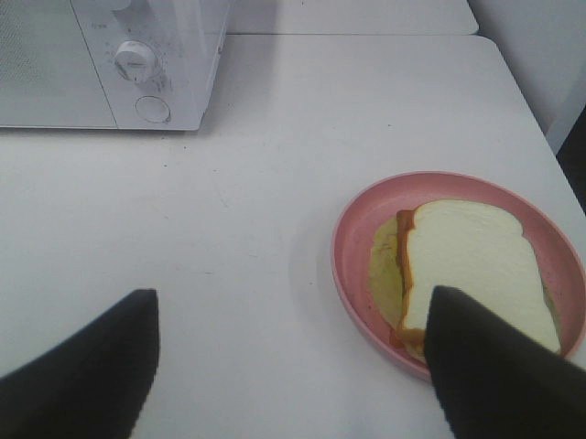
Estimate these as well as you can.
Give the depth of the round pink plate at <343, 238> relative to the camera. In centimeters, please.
About 41.3 centimetres.

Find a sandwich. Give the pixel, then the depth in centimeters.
<467, 256>, 36.3 centimetres

